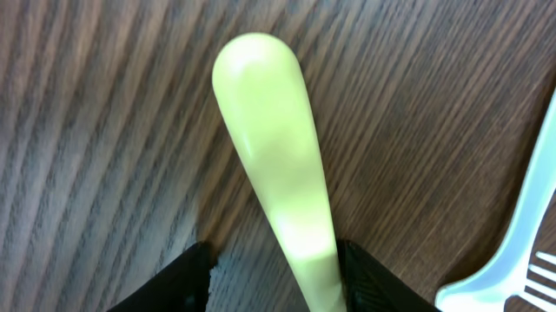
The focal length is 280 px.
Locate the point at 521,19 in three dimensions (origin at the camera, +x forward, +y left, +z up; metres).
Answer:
(0.073, -0.064, 0.036)

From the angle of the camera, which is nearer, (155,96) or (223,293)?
(155,96)

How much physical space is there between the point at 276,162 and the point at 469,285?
0.087 metres

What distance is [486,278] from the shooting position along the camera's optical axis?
0.100 metres

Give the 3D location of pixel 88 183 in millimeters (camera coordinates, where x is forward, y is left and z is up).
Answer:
(85, 58, -8)

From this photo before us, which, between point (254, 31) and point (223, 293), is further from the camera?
point (223, 293)

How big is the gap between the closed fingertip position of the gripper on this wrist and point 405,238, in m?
0.046

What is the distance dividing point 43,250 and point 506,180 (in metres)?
0.155

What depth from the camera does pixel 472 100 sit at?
81 millimetres

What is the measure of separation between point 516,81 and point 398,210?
50mm

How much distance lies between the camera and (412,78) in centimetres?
7.7

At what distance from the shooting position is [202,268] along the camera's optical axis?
87mm

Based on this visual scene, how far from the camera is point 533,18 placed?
73 mm

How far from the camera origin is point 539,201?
89 millimetres

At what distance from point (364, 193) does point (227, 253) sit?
5.0 centimetres

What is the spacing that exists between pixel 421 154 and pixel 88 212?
10.6 cm

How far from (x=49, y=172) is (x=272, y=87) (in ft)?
0.234

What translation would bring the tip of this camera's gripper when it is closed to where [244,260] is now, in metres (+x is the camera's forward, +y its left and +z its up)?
(0.003, 0.011, -0.003)

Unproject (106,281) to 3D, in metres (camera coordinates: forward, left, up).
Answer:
(0.099, 0.061, -0.044)

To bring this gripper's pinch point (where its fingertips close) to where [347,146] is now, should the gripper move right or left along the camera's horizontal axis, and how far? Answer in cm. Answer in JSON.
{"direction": "right", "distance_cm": 2.1}

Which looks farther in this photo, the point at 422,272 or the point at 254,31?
the point at 422,272

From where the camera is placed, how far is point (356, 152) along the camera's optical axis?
8.5cm

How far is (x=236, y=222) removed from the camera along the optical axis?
92mm

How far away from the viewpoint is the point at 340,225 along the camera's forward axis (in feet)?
0.311

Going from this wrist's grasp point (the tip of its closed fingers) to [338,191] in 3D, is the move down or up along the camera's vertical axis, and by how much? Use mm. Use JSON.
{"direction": "up", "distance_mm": 22}
